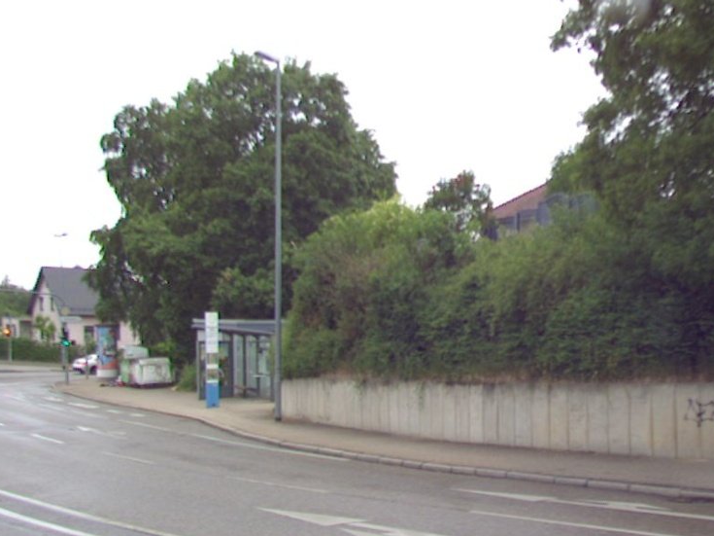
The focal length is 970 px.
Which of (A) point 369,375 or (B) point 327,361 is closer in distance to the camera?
(A) point 369,375

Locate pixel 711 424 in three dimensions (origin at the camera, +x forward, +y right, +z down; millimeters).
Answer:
(14638, 5597, 2380)

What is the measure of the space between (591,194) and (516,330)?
11.5 feet

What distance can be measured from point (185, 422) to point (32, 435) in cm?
696

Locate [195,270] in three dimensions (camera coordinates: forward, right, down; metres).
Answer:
(50.54, -8.01, 0.22)

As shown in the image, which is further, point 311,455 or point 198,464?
point 311,455

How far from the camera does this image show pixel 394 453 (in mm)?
19437

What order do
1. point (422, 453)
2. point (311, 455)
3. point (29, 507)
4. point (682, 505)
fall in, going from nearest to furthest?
point (682, 505)
point (29, 507)
point (422, 453)
point (311, 455)

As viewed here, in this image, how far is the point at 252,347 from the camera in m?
42.2

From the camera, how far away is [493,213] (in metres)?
26.4

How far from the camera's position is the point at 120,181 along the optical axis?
2548 inches

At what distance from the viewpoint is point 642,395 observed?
15.8 m

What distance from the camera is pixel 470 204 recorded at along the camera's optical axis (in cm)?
2622

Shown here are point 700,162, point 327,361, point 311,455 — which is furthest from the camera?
point 327,361

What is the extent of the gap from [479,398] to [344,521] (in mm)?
9332

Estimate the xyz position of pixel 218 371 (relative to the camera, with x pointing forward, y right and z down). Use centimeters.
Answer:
(3609, -501, 367)

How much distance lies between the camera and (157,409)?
131ft

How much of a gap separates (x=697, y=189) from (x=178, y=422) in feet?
72.3

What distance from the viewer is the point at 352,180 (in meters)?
52.4

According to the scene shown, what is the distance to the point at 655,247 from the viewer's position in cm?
1504

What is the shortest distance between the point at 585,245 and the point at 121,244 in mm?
48209

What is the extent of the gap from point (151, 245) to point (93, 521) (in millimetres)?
41182

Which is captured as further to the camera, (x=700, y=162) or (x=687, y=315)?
(x=687, y=315)
